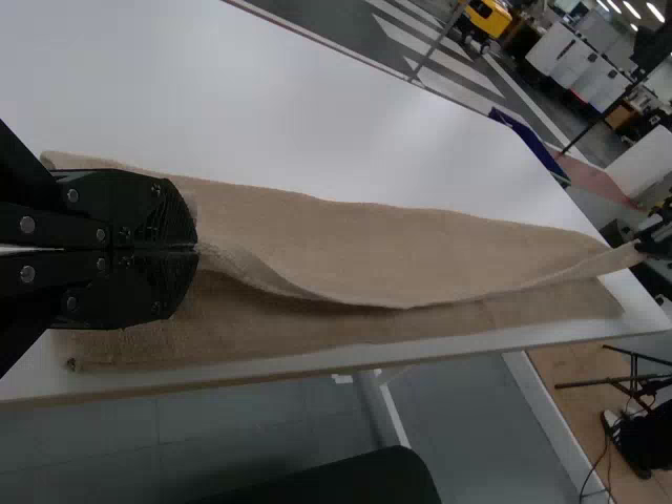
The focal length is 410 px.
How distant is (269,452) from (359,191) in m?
0.816

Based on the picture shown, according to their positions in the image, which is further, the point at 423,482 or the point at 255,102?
the point at 423,482

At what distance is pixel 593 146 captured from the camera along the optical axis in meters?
6.978

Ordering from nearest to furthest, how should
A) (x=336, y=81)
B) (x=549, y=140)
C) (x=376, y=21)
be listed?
(x=336, y=81), (x=376, y=21), (x=549, y=140)

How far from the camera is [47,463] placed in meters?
0.810

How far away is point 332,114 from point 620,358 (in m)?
2.287

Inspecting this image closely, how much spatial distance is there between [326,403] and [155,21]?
103.2 cm

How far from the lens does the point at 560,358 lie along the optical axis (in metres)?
1.839

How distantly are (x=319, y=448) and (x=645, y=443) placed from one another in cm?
133.0

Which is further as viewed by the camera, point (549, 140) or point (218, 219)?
point (549, 140)

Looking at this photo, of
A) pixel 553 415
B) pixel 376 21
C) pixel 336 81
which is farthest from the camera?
pixel 376 21

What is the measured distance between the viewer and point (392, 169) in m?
0.575

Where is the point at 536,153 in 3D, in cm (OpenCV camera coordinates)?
(118.3, -55.6, 241.8)

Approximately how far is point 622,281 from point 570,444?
108.6 centimetres

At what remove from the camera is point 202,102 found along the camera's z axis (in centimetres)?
44.3

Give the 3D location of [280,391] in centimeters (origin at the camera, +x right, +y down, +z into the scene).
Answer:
(-15.2, 40.1, 115.2)

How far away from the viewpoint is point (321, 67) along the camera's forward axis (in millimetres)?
670

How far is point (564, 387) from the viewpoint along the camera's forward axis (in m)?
1.696

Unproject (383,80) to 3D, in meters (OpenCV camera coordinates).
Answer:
(0.093, -0.321, 0.787)

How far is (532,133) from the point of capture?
254.2 centimetres

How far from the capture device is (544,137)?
561.5cm

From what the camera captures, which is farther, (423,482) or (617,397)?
(617,397)

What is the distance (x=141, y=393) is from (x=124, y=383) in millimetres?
13
